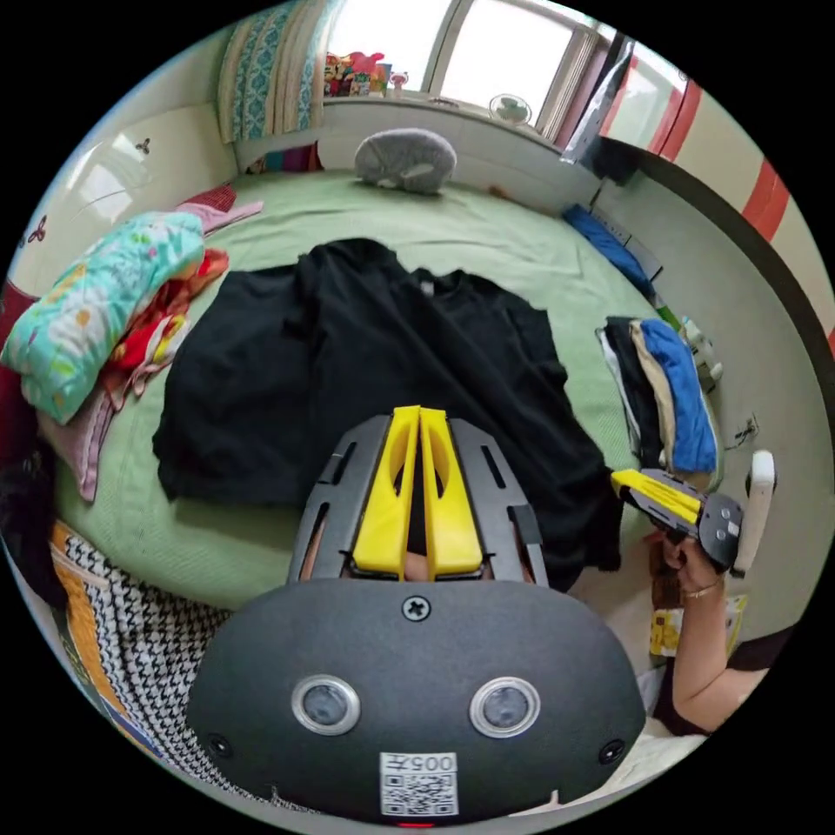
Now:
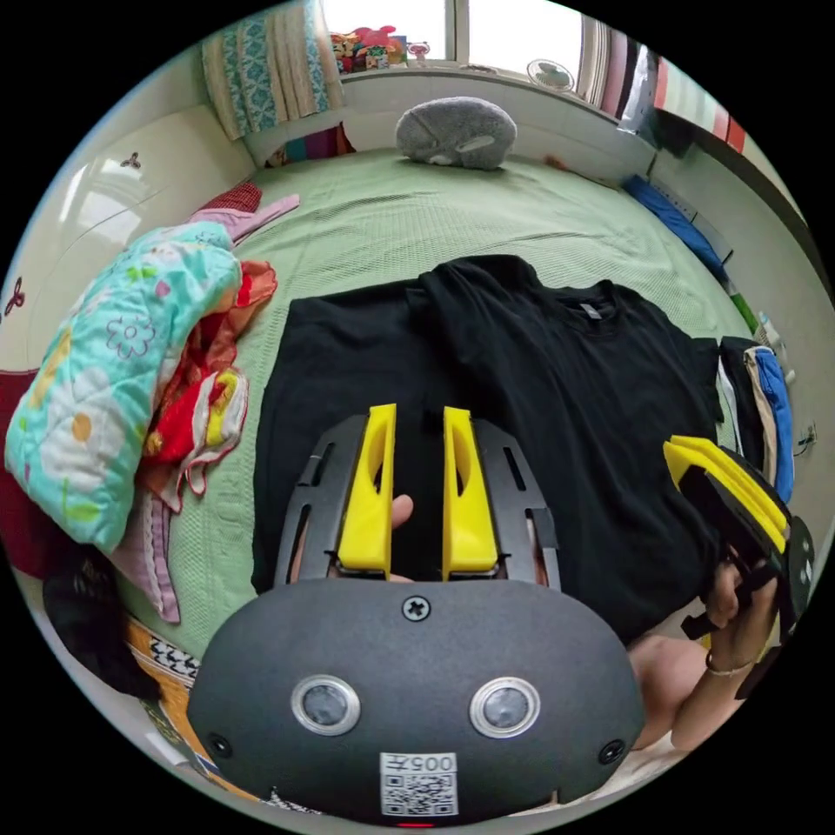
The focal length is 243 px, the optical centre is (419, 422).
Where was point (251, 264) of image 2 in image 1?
[213, 251]
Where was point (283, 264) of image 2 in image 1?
[235, 254]
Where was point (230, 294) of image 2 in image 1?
[193, 266]
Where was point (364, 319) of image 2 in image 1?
[268, 283]
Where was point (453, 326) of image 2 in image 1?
[313, 282]
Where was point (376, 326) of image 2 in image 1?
[274, 287]
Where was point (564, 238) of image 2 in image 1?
[458, 244]
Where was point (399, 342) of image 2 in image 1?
[283, 294]
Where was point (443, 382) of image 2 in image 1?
[297, 311]
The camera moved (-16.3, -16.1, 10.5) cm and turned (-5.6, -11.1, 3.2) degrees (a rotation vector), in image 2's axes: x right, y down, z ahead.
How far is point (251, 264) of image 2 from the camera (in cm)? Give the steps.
Same point in image 1: (213, 251)
Lens distortion: too large to triangulate
Estimated depth ≈ 41.0 cm
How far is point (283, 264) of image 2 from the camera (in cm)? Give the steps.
Same point in image 1: (235, 254)
Lens distortion: too large to triangulate
Estimated depth ≈ 43.4 cm
